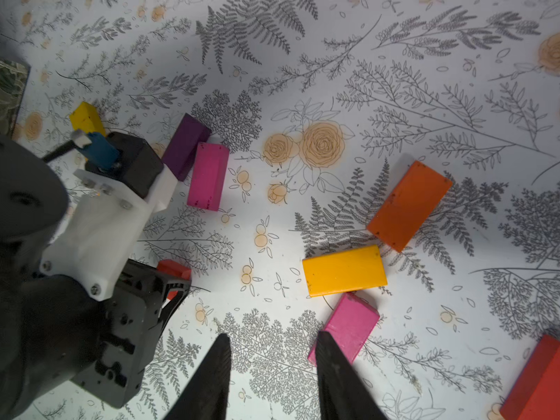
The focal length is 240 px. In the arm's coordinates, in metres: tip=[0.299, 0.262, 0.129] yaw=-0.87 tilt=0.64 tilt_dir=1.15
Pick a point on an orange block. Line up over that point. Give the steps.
Orange block: at (407, 205)
Going straight down, the gripper lands at: (310, 292)
Gap right in the picture ≈ 0.072 m
Gap up in the picture ≈ 0.065 m
Picture right, in the arm's axes = (cos(yaw), sin(yaw)) = (cos(-0.87), sin(-0.87)) = (0.645, -0.764)
Picture up, in the arm's axes = (-sin(yaw), cos(yaw)) = (0.764, 0.645)
Move = gap right × picture right + gap up × picture up = 0.072 × (0.645, -0.764) + 0.065 × (0.764, 0.645) = (0.096, -0.013) m
New position = tip + move = (0.299, 0.262) + (0.096, -0.013) = (0.395, 0.249) m
Length of the move = √(0.096² + (-0.013)²) = 0.097 m
Lined up before moving (within 0.02 m)? 0.097 ≥ 0.02, so no
